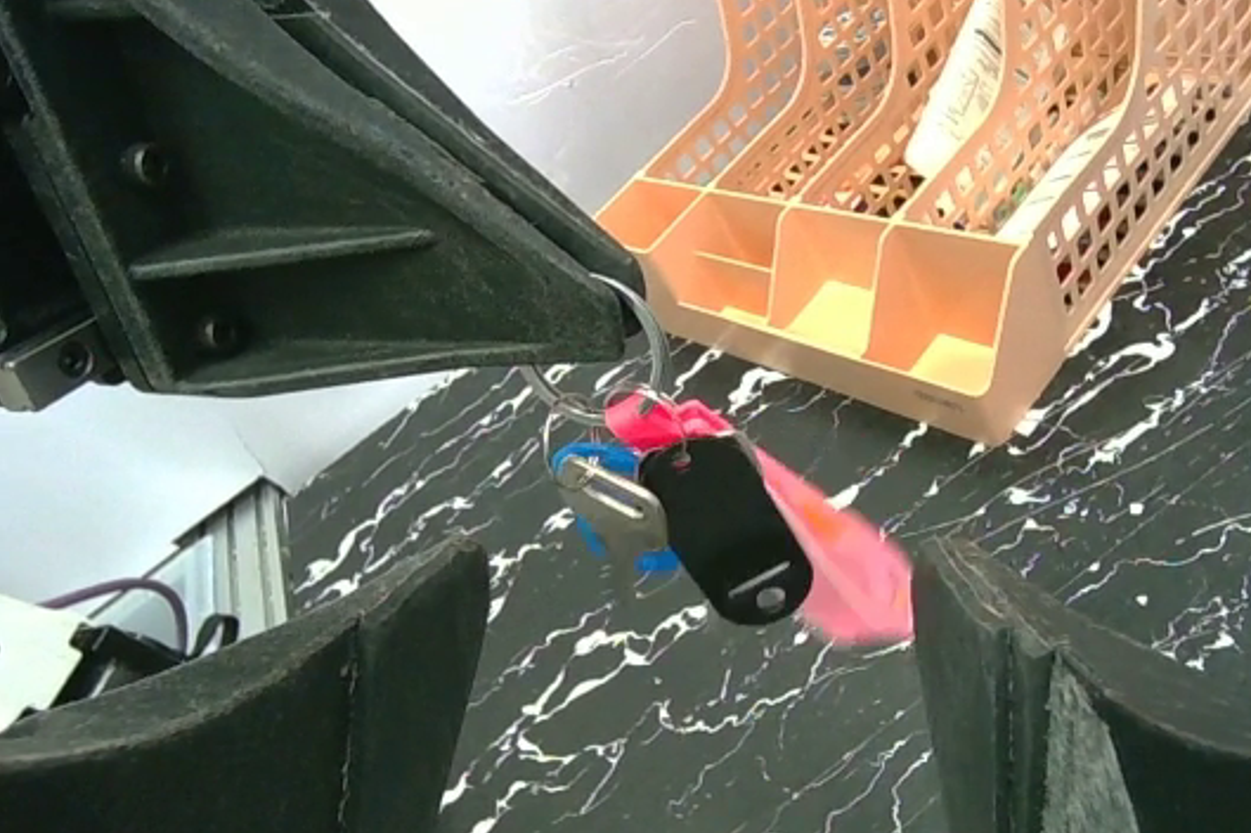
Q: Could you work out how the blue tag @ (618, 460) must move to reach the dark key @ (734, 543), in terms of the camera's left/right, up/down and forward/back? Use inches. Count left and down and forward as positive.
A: [-0.8, 0.6, 0.0]
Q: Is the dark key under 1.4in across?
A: Yep.
